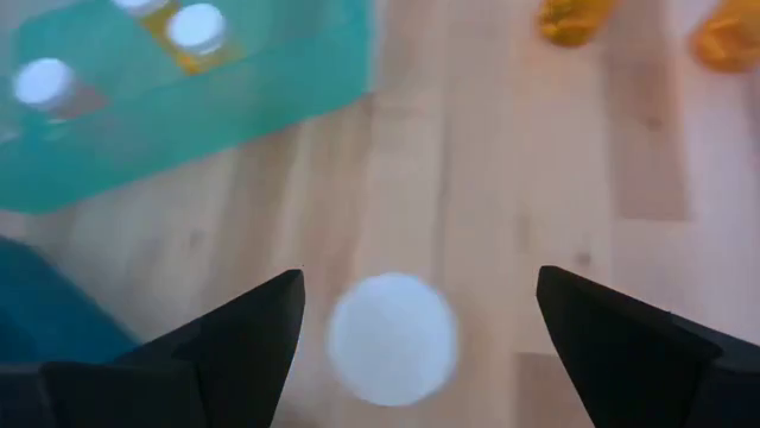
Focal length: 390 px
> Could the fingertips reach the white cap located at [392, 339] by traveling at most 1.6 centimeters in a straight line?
No.
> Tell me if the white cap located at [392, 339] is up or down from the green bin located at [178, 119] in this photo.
Down.
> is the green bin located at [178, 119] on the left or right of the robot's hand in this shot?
Left.
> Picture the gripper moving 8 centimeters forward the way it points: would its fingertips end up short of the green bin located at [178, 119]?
Yes.
